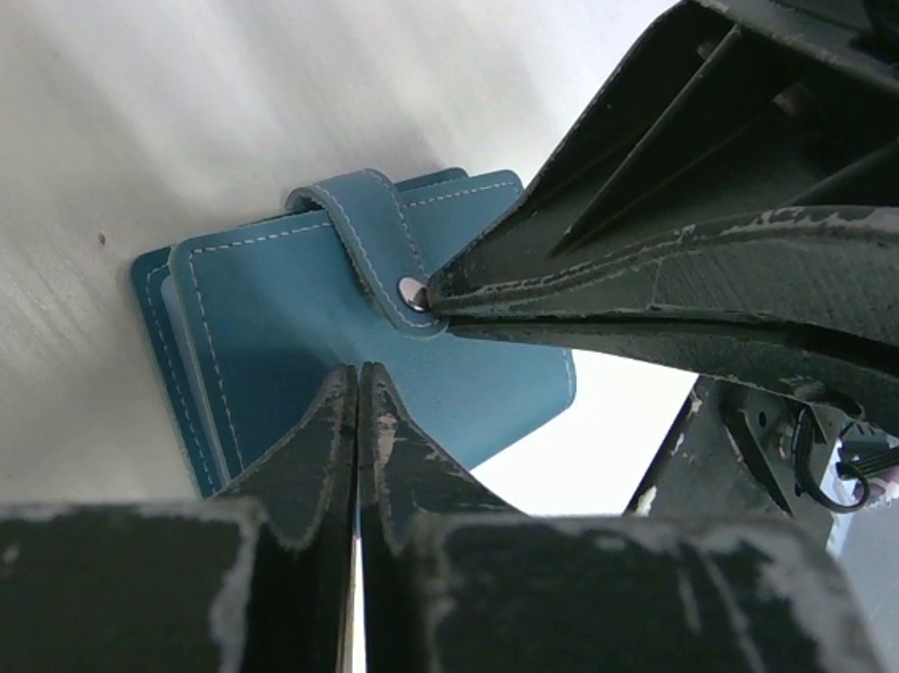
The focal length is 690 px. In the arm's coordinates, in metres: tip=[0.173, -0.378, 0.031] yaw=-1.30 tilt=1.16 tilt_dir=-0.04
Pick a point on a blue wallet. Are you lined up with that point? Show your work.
Blue wallet: pixel (270, 300)
Going straight down, the gripper lands at: (359, 379)
Error right in the picture ≈ -0.020 m
Error up in the picture ≈ 0.016 m
Picture right, in the arm's axes = (cos(yaw), sin(yaw)) = (cos(-1.30), sin(-1.30)) = (0.267, -0.964)
Picture up, in the arm's axes = (-sin(yaw), cos(yaw)) = (0.964, 0.267)
Move = error right × picture right + error up × picture up = -0.020 × (0.267, -0.964) + 0.016 × (0.964, 0.267) = (0.010, 0.024) m
New position = tip + move = (0.173, -0.378) + (0.010, 0.024) = (0.183, -0.354) m
Distance to move = √(0.010² + 0.024²) = 0.026 m
Lined up (within 0.02 m)? 0.026 ≥ 0.02, so no
